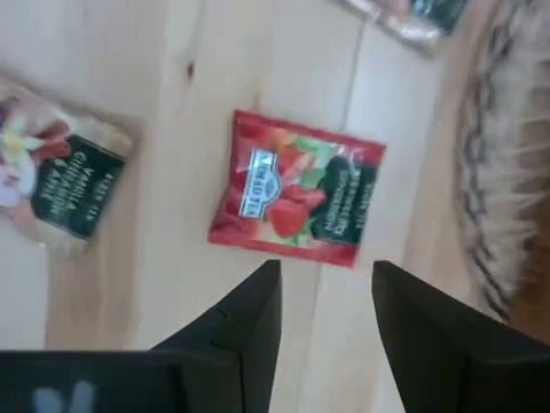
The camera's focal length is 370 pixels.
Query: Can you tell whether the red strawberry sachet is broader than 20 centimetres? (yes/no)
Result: No
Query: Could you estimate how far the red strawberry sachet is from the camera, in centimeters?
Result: 18.4
